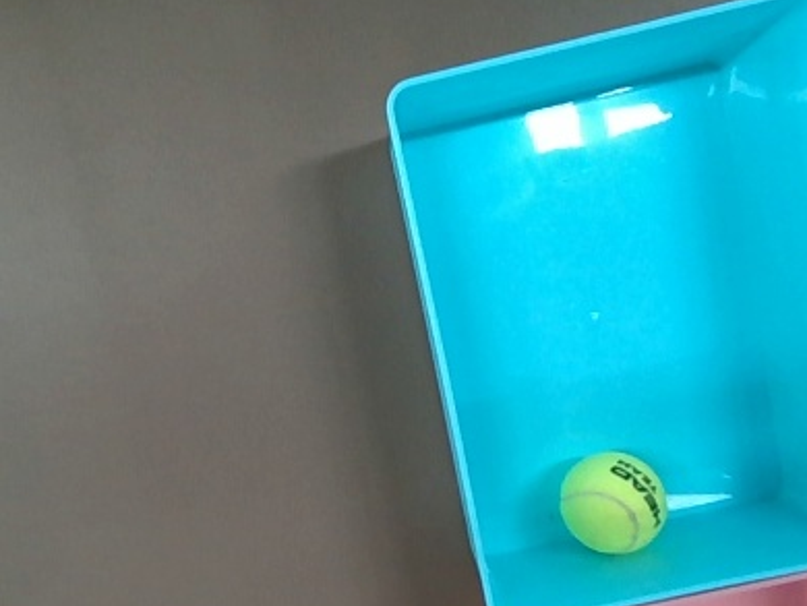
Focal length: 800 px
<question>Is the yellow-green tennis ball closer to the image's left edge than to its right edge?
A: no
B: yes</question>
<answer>A: no</answer>
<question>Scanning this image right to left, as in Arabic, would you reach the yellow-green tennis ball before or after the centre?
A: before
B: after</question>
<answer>A: before</answer>
